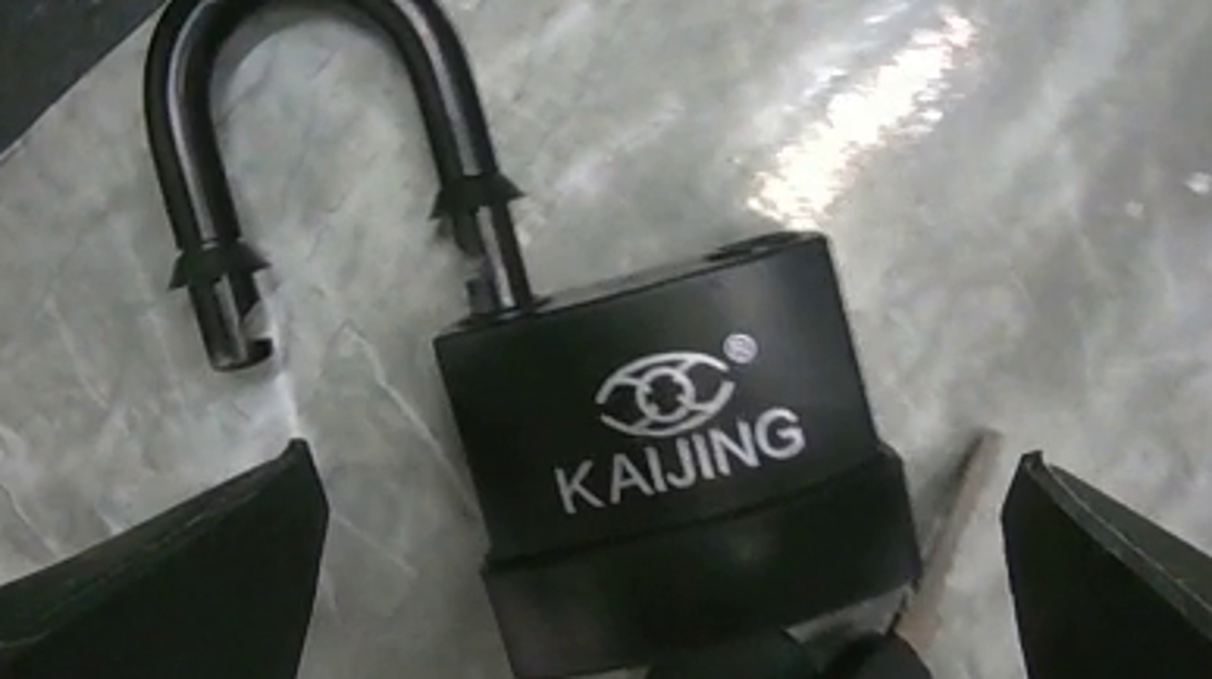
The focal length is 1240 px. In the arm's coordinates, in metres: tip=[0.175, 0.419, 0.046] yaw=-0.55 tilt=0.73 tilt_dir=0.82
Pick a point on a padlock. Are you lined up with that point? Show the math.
Padlock: pixel (687, 477)
Going straight down, the gripper lands at: (649, 488)
Gap right in the image ~ 0.004 m
Gap up in the image ~ 0.001 m
Image right, in the arm's axes = (cos(yaw), sin(yaw)) = (cos(-0.55), sin(-0.55)) = (0.853, -0.523)
Image up, in the arm's axes = (-sin(yaw), cos(yaw)) = (0.523, 0.853)
Move = gap right * image right + gap up * image up = 0.004 * (0.853, -0.523) + 0.001 * (0.523, 0.853) = (0.004, -0.001) m
Goal = tip + move = (0.175, 0.419) + (0.004, -0.001) = (0.179, 0.418) m
Distance to move = sqrt(0.004**2 + (-0.001)**2) = 0.004 m
Lined up (within 0.02 m)? 0.004 < 0.02, so yes
